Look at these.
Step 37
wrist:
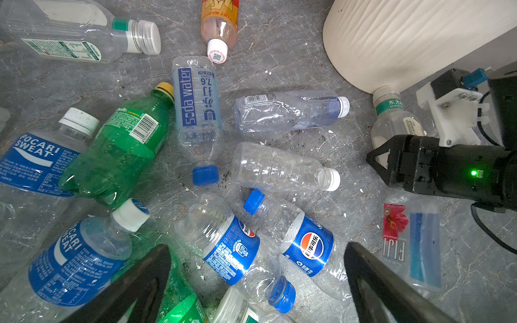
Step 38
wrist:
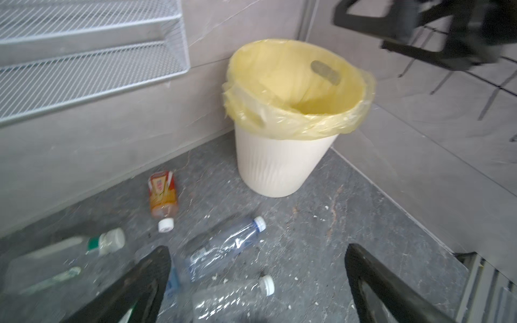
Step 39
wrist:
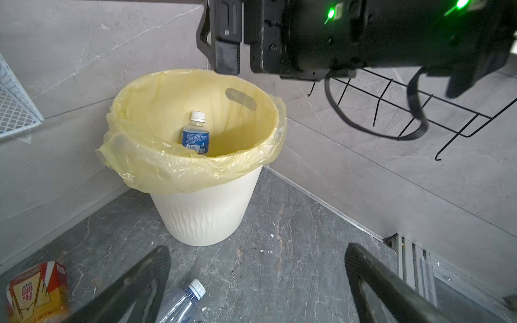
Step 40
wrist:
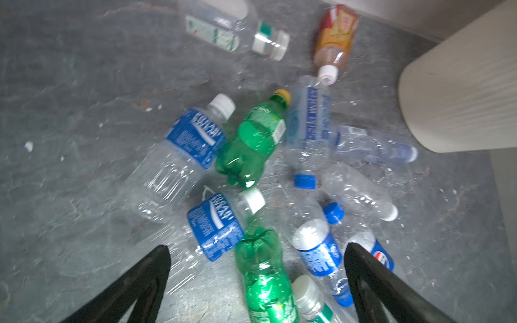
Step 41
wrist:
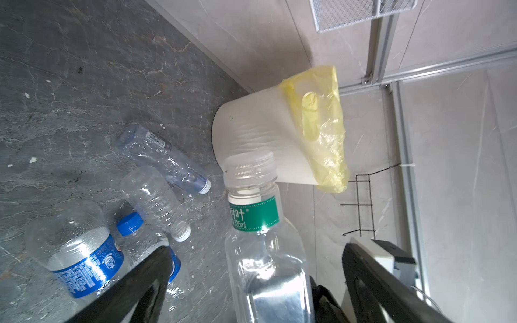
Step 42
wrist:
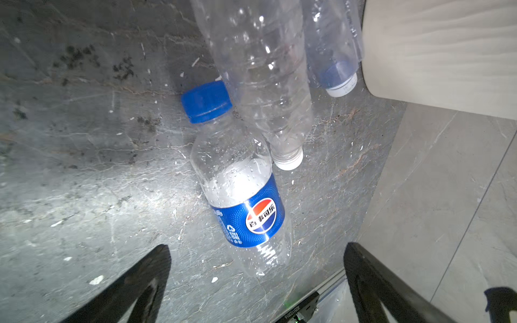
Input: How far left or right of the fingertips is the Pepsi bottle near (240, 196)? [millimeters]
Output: left by 11 mm
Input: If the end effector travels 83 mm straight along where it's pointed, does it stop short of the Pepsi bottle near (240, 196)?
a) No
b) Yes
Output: a
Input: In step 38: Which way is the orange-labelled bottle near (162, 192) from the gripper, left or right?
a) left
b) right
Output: a
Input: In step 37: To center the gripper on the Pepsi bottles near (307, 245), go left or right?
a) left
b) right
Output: b
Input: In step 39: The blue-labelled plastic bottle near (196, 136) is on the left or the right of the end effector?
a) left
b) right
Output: a
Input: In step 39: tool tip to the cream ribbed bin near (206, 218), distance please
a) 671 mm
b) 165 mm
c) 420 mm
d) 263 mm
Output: d
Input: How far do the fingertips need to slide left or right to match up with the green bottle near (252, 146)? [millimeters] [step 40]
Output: left by 5 mm
